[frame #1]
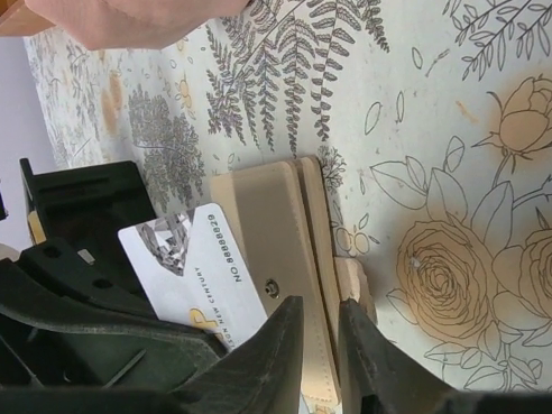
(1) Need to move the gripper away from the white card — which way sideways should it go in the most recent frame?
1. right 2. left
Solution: 1
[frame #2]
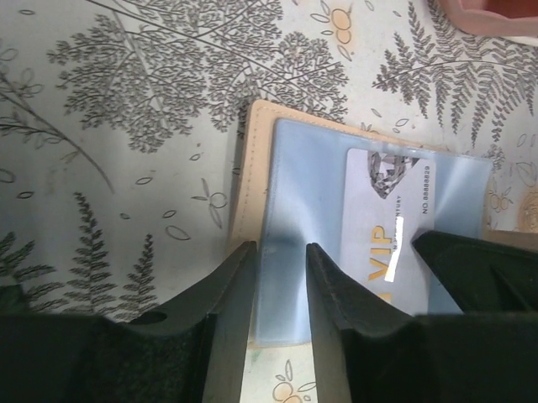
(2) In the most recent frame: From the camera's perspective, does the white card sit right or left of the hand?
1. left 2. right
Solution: 2
